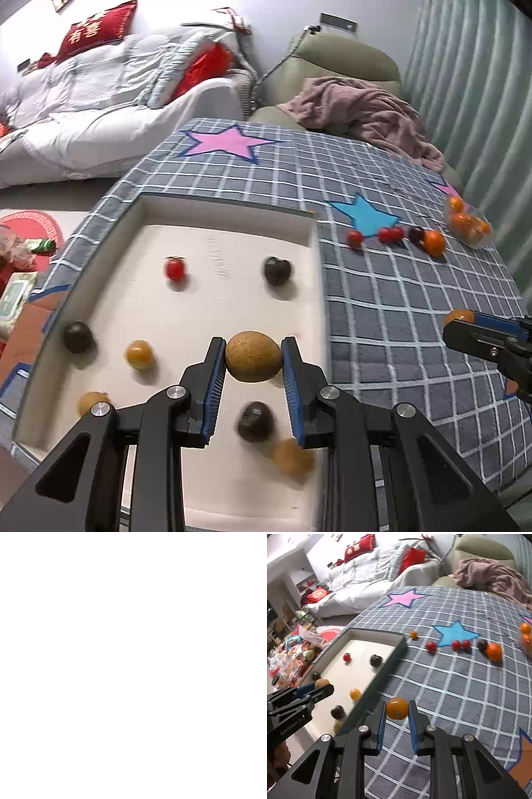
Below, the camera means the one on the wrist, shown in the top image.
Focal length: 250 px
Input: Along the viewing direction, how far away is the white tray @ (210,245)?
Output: Roughly 26.0 cm.
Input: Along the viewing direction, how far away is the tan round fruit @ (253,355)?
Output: Roughly 10.1 cm.
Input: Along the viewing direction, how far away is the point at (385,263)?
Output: Roughly 28.7 cm.
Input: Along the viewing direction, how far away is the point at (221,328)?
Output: Roughly 19.8 cm.
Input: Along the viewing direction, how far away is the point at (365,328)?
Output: Roughly 22.0 cm.
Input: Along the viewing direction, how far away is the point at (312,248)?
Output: Roughly 26.0 cm.
